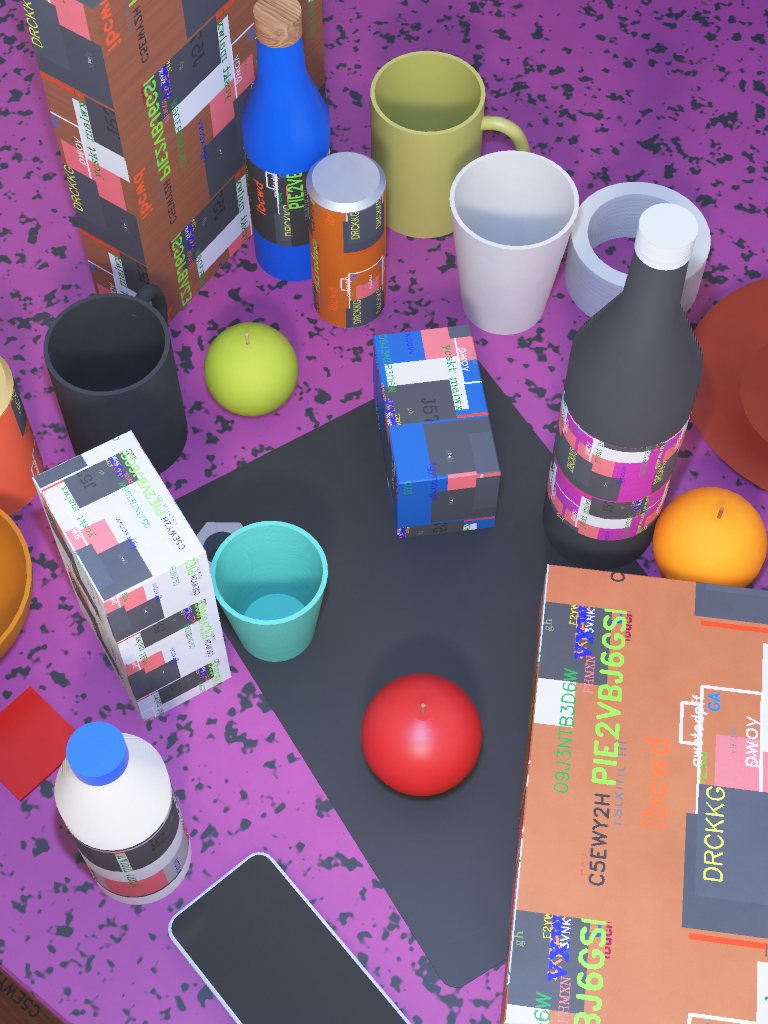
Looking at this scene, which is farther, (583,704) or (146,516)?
(583,704)

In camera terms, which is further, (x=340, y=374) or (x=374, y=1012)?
(x=340, y=374)

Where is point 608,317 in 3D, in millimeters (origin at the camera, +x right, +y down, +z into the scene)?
(123, -107, 866)

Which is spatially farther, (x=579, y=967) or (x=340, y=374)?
(x=340, y=374)

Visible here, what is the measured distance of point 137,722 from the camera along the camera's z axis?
3.243 feet

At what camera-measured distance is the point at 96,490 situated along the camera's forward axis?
0.878 m

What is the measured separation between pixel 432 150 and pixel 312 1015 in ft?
1.914

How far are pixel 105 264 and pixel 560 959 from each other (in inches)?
22.37

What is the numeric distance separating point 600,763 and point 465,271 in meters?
0.365

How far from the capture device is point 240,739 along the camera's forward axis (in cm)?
98.3

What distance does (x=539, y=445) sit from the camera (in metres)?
1.090

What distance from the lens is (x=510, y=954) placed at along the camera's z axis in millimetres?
863

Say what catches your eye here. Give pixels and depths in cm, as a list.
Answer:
- box [136,573]: 85.2 cm

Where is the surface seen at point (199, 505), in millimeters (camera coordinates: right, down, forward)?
(-125, -4, 1066)

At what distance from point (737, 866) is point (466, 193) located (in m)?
0.486

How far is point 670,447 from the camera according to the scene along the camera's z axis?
927 millimetres

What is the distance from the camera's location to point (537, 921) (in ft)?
2.858

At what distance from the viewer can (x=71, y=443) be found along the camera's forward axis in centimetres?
107.9
